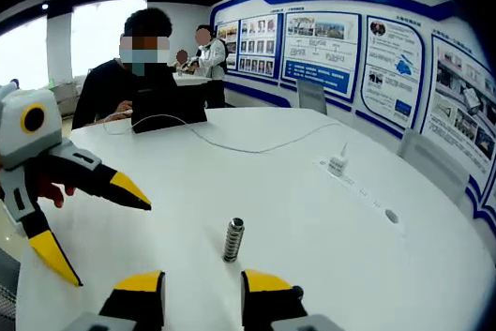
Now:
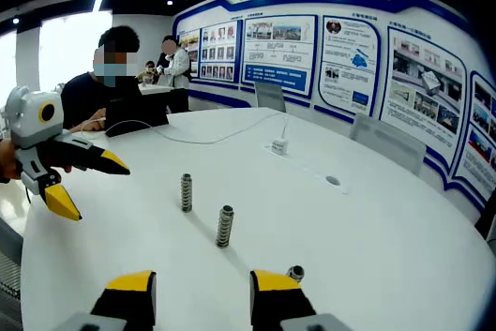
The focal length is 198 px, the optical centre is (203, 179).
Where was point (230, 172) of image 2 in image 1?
[284, 199]
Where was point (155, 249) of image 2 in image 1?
[182, 322]
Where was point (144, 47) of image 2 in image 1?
[179, 36]
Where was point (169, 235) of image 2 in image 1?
[203, 301]
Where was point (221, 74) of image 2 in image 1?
[260, 68]
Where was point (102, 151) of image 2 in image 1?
[113, 173]
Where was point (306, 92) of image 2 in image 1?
[348, 95]
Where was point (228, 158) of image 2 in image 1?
[280, 178]
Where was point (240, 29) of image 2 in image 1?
[281, 23]
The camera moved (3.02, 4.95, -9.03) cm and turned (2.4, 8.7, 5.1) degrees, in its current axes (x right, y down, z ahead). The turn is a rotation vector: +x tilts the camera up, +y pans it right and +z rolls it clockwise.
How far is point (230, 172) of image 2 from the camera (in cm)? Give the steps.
Same point in image 1: (284, 199)
Lens distortion: small
Corrected for the turn = (284, 199) rotated by (-2.4, -8.7, -5.1) degrees = (253, 201)
Shift in y = 201 - 172 = 29 px
Pixels from centre = 201 - 179 = 22 px
Depth = (focal length × move down - pixels from centre × move ahead) / shift = (198 × 4.95 - 22 × (-9.03)) / 29 = (980.1 - (-198.66)) / 29 = 1178.76 / 29 = 40.6 cm
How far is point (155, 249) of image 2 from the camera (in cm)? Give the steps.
Same point in image 1: (182, 322)
Lens distortion: too large to triangulate
Depth by eye ≈ 22.3 cm
